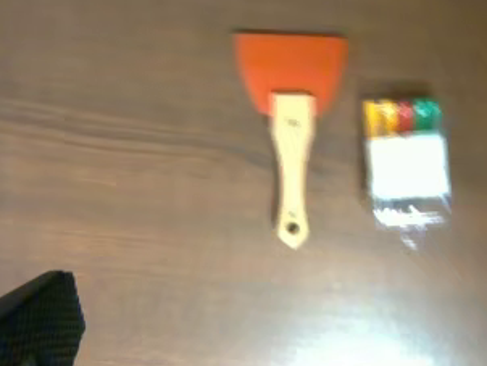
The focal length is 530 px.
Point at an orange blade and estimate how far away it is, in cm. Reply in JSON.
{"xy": [292, 62], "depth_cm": 45.6}
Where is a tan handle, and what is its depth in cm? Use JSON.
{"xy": [292, 105], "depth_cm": 44.4}
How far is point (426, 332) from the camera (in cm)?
47.5
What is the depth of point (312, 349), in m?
0.454
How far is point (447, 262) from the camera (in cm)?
48.3
